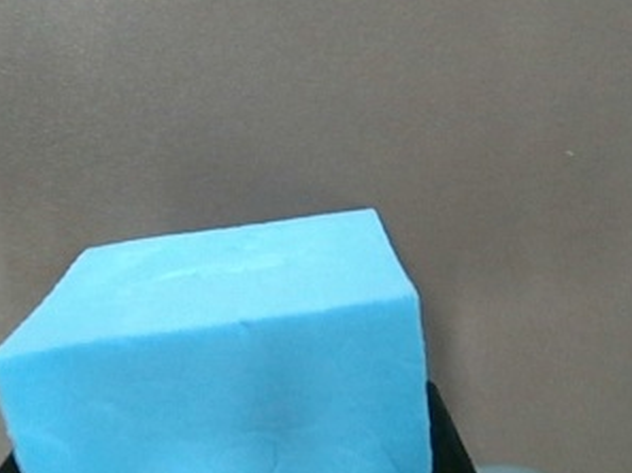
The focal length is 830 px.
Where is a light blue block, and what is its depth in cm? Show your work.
Position in the image: (209, 390)
Edge pixels: (19, 463), (426, 408)
Apparent size = sqrt((426 - 19)**2 + (463 - 408)**2) = 411 px
Real size ~ 5.7 cm
Distance from the camera = focal length * real size / apparent size = 830 * 5.7 / 411 = 11.5 cm
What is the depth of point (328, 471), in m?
0.11
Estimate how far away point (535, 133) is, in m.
0.17
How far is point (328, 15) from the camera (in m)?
0.17
